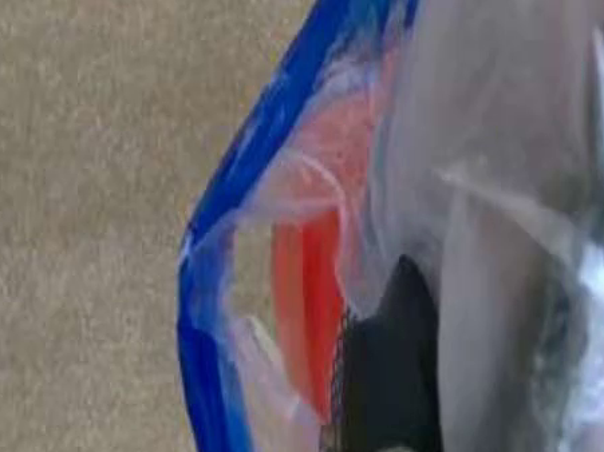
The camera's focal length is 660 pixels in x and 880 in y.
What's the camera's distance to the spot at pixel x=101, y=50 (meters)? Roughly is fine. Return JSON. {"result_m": 0.48}
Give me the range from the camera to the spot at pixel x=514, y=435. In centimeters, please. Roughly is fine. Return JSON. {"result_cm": 8}
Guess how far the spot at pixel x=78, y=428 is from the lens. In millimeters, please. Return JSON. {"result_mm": 455}
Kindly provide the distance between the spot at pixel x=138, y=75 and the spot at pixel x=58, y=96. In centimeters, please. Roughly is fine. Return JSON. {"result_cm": 5}
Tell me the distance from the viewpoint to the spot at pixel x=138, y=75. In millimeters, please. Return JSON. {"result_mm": 486}
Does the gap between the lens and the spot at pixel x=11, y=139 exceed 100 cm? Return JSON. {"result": false}
